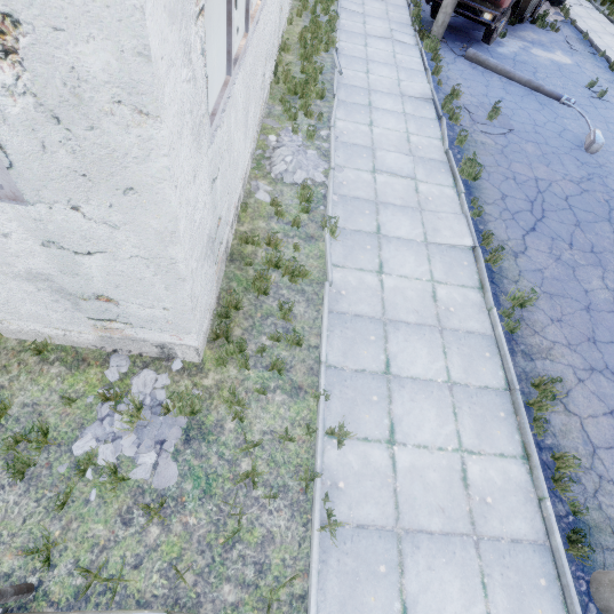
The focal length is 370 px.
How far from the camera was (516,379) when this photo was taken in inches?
232

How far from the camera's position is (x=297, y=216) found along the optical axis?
7.21 m

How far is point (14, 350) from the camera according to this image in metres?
4.94

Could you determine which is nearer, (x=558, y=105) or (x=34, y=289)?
(x=34, y=289)

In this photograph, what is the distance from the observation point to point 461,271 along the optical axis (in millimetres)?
7159

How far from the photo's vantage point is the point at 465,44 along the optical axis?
1385 cm

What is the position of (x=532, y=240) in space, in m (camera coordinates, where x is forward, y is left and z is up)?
(8.04, -4.96, 1.48)

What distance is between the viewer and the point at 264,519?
14.5 ft

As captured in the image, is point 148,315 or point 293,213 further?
point 293,213

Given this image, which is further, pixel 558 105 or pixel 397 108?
pixel 558 105

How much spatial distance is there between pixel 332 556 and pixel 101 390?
3.51 m

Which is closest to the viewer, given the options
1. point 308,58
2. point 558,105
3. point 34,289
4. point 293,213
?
point 34,289

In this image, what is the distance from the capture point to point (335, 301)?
6.27 metres

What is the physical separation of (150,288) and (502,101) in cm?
1296

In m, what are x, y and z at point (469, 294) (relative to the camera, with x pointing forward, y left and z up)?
(6.87, -3.04, 0.25)

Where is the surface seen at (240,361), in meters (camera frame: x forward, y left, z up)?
(5.19, 0.94, -0.76)

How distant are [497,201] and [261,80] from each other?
6.01 meters

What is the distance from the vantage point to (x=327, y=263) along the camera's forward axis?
6515 mm

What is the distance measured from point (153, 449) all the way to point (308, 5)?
15253 mm

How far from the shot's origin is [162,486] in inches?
173

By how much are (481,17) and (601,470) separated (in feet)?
47.8

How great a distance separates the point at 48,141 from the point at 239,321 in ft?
12.0

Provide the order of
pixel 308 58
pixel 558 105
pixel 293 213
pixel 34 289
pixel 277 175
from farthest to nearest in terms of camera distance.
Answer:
pixel 558 105 → pixel 308 58 → pixel 277 175 → pixel 293 213 → pixel 34 289
